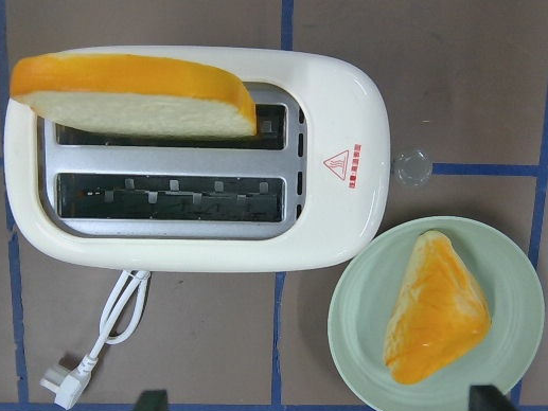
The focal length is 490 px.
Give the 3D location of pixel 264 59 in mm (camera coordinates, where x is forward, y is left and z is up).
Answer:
(274, 5, 81)

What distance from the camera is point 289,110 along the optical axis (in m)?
0.281

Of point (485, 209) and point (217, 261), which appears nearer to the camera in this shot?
point (217, 261)

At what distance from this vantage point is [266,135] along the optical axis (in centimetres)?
29.2

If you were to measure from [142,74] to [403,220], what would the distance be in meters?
0.327

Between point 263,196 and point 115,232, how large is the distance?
8.9 centimetres

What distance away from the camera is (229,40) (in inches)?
16.82

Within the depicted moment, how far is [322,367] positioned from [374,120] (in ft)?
0.930

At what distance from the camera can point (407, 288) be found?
0.433 m

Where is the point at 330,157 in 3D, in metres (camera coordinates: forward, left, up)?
(0.279, -0.032, 0.027)

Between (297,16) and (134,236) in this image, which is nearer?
(134,236)

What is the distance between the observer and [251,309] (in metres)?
0.463

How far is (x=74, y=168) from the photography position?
27.9 cm

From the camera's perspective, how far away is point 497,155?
0.445 meters

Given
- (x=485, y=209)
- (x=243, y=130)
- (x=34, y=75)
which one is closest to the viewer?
(x=34, y=75)

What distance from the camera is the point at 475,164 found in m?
0.446

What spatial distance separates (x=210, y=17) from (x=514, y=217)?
0.330m

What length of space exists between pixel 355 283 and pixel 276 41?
227 millimetres

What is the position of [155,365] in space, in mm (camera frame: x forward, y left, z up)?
(470, 114, -155)

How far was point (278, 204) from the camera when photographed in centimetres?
29.4

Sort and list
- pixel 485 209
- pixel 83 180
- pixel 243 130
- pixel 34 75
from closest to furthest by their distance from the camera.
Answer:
pixel 34 75 < pixel 243 130 < pixel 83 180 < pixel 485 209

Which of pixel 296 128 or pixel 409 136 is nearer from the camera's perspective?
pixel 296 128

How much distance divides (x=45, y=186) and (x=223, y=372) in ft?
0.883
